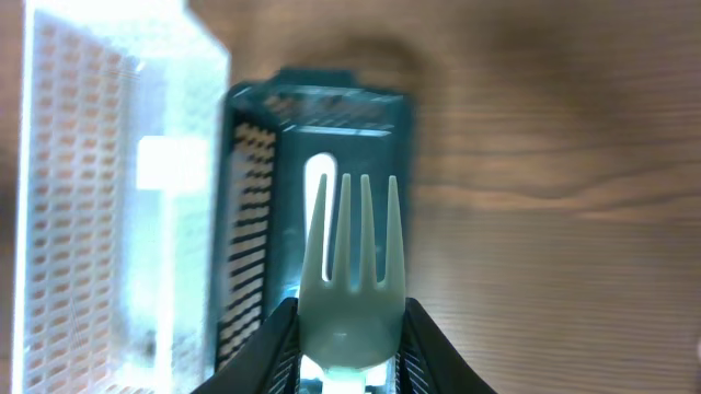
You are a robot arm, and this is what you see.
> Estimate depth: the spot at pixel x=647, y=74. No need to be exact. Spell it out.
eleven inches
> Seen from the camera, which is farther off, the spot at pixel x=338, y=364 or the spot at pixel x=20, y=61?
the spot at pixel x=20, y=61
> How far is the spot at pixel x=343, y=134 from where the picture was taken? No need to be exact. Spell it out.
twelve inches
